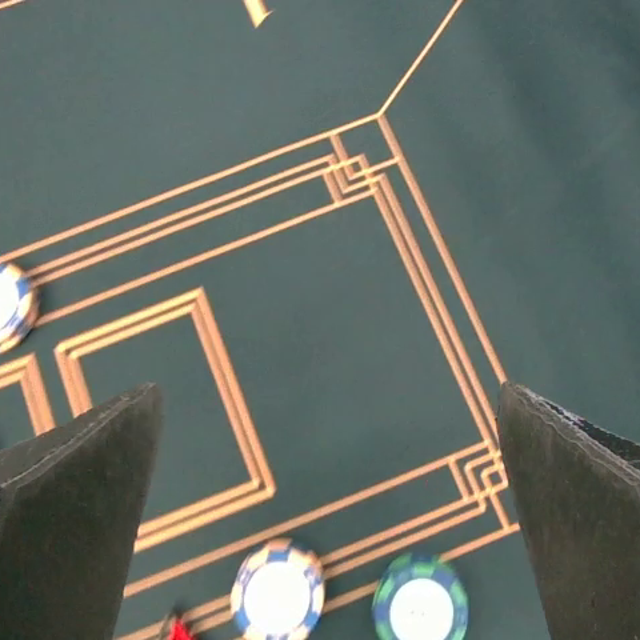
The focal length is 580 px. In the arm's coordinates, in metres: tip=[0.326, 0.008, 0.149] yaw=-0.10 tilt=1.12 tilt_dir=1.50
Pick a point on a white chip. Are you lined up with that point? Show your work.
White chip: pixel (278, 591)
Going straight down, the gripper lands at: (344, 467)
Gap right in the image ≈ -0.029 m
Gap up in the image ≈ -0.053 m
Image right, in the arm's axes = (cos(yaw), sin(yaw)) = (cos(-0.10), sin(-0.10)) = (0.995, -0.100)
Image up, in the arm's axes = (-sin(yaw), cos(yaw)) = (0.100, 0.995)
Move = gap right × image right + gap up × image up = -0.029 × (0.995, -0.100) + (-0.053) × (0.100, 0.995) = (-0.034, -0.050) m
Goal = tip + move = (0.326, 0.008) + (-0.034, -0.050) = (0.292, -0.042) m
Distance to move = √((-0.034)² + (-0.050)²) = 0.060 m
Lined up (within 0.02 m)? 0.060 ≥ 0.02, so no
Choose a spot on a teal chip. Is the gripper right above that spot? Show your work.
Teal chip: pixel (419, 603)
Going straight down, the gripper lands at: (344, 467)
Gap right in the image ≈ 0.032 m
Gap up in the image ≈ -0.058 m
Image right, in the arm's axes = (cos(yaw), sin(yaw)) = (cos(-0.10), sin(-0.10)) = (0.995, -0.100)
Image up, in the arm's axes = (-sin(yaw), cos(yaw)) = (0.100, 0.995)
Move = gap right × image right + gap up × image up = 0.032 × (0.995, -0.100) + (-0.058) × (0.100, 0.995) = (0.026, -0.061) m
Goal = tip + move = (0.326, 0.008) + (0.026, -0.061) = (0.352, -0.053) m
Distance to move = √(0.026² + (-0.061)²) = 0.066 m
Lined up (within 0.02 m)? 0.066 ≥ 0.02, so no
